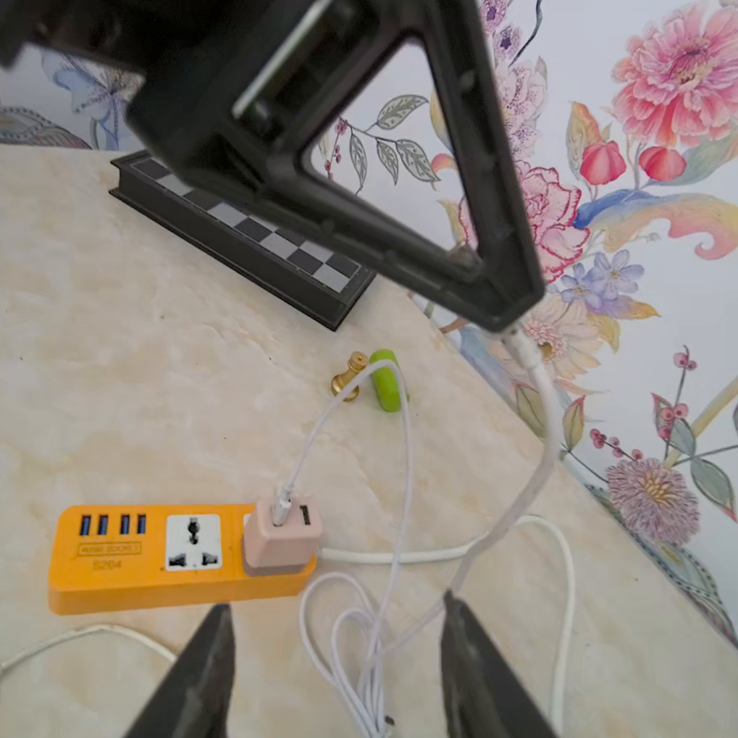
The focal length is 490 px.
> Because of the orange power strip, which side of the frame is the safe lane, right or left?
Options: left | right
right
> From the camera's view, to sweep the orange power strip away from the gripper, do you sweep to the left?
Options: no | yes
yes
